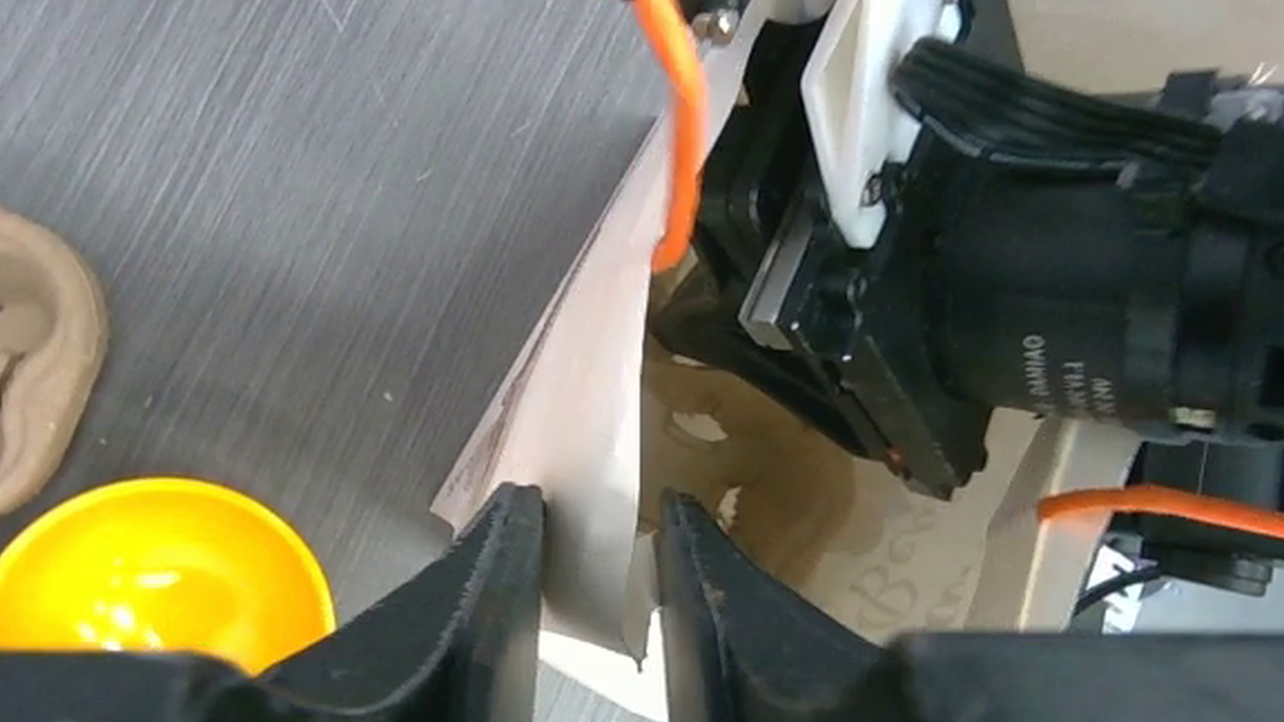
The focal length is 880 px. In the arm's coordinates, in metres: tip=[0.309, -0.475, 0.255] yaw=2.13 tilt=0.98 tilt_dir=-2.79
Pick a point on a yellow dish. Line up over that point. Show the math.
Yellow dish: at (148, 560)
Spot straight below the gripper: (597, 504)
Offset right in the picture: about -0.108 m
Offset up in the picture: about -0.029 m
Picture right, in the arm's axes = (cos(yaw), sin(yaw)) = (cos(2.13), sin(2.13)) = (-0.531, 0.848)
Picture up, in the arm's axes = (-sin(yaw), cos(yaw)) = (-0.848, -0.531)
Move = offset right * picture right + offset up * picture up = -0.108 * (-0.531, 0.848) + (-0.029) * (-0.848, -0.531) = (0.082, -0.076) m
New position = tip + move = (0.309, -0.475) + (0.082, -0.076) = (0.391, -0.551) m
Length of the move = sqrt(0.082^2 + (-0.076)^2) = 0.112 m
Lined up before the move (within 0.02 m)? 0.112 >= 0.02, so no
